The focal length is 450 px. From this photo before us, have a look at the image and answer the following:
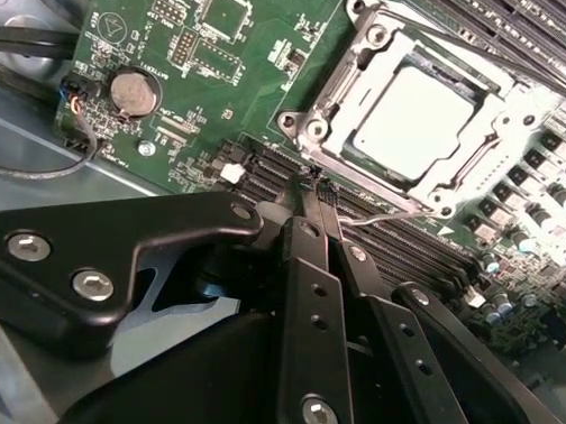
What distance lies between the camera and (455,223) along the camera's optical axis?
0.767 feet

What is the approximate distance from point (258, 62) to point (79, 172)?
0.10 meters

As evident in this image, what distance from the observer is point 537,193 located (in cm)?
22.4

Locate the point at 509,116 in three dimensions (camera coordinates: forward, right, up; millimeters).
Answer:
(198, 100, 42)

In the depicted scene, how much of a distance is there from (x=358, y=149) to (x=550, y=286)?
0.15 metres

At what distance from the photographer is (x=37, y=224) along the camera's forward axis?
7.8cm

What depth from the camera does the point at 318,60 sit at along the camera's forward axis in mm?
193

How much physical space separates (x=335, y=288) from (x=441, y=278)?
0.17m

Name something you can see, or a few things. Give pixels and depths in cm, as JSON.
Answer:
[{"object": "thin locking lever", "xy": [370, 219], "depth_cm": 23.0}, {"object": "coin battery", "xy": [134, 90], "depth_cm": 19.5}, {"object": "cpu cover", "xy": [494, 138], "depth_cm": 20.5}]

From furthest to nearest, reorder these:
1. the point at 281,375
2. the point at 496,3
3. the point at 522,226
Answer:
the point at 522,226, the point at 496,3, the point at 281,375

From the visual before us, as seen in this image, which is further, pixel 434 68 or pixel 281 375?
pixel 434 68

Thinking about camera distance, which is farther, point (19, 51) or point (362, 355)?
point (19, 51)

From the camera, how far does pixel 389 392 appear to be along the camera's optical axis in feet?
0.26

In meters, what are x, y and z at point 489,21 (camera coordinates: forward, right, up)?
(0.182, 0.083, 0.077)

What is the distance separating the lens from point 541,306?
0.26 meters

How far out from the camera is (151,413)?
60mm

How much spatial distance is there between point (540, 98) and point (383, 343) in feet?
0.54

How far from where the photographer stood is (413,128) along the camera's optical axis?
20.0 cm
